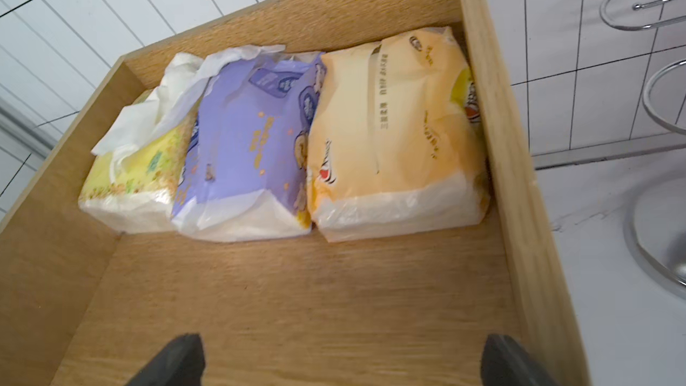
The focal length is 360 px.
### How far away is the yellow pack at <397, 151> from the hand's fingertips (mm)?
118 mm

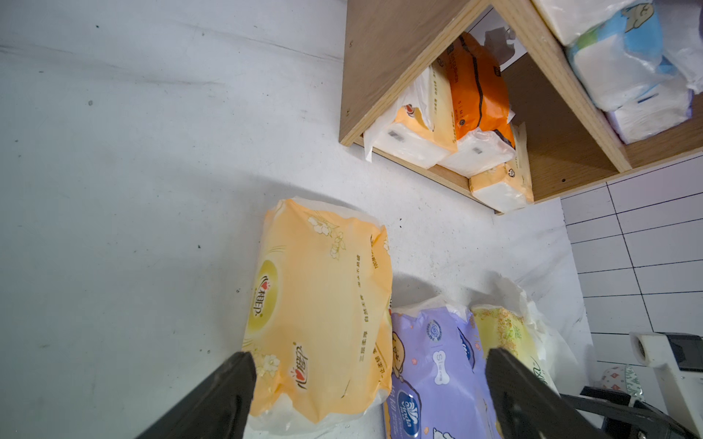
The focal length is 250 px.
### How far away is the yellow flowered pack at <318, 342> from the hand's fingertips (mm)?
56 mm

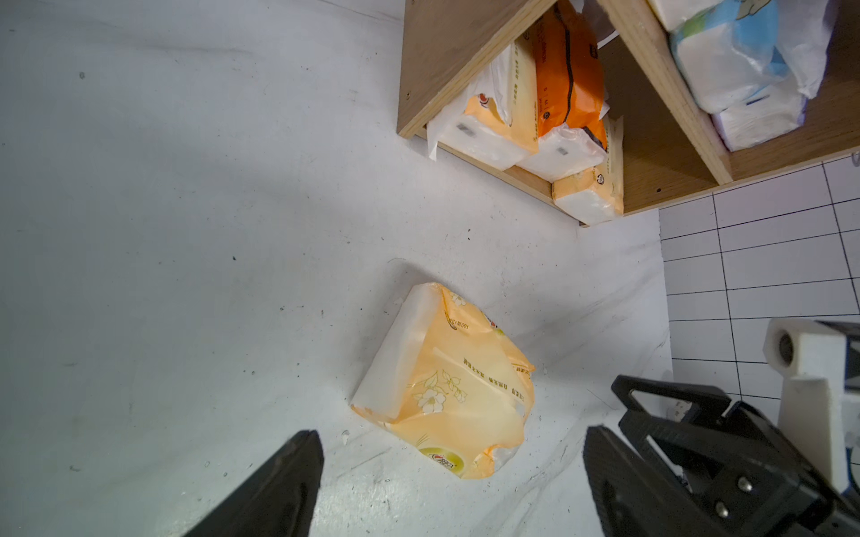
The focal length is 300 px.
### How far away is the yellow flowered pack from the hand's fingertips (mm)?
86 mm

